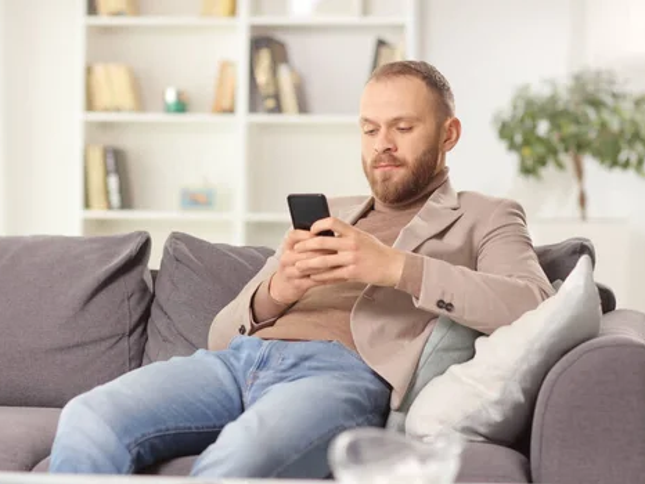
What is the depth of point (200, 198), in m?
5.156
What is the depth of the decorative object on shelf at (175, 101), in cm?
513.7
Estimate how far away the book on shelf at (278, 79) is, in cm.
505.9
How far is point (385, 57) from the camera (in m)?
5.004
